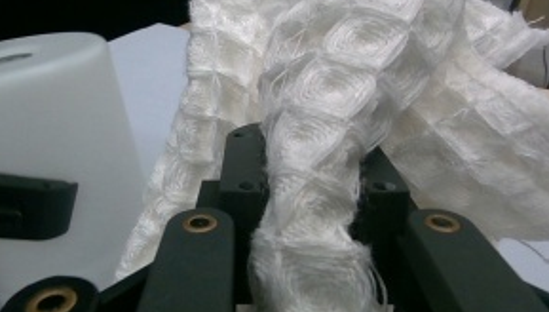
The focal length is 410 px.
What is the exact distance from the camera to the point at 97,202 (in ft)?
0.61

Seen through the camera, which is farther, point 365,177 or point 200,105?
point 200,105

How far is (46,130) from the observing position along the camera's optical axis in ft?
0.53

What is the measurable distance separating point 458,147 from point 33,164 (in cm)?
15.3

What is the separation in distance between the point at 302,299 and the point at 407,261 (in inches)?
0.76

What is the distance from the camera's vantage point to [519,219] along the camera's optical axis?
10.3 cm

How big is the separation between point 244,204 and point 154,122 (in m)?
0.31

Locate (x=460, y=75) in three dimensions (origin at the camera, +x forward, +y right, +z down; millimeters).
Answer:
(99, 45, -20)

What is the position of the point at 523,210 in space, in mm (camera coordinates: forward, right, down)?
(101, 59, 13)

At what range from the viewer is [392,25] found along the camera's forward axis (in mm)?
85

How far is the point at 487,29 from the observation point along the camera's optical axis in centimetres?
12.9

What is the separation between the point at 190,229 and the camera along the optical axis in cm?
7.0

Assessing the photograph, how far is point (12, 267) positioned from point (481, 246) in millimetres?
187

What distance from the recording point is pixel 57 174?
6.62 inches

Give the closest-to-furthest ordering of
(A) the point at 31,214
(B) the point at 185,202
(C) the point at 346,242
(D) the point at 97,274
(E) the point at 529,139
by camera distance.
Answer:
(C) the point at 346,242 → (E) the point at 529,139 → (B) the point at 185,202 → (A) the point at 31,214 → (D) the point at 97,274

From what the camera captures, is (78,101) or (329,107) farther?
(78,101)

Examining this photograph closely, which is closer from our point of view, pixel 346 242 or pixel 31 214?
pixel 346 242

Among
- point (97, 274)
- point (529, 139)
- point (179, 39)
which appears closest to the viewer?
point (529, 139)

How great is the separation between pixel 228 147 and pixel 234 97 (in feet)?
0.11

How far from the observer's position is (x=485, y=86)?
96mm

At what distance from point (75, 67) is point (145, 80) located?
0.29 metres

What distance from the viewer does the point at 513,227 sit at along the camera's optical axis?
10.5 centimetres

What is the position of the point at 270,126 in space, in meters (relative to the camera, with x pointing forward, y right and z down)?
(0.090, -0.001, -0.007)
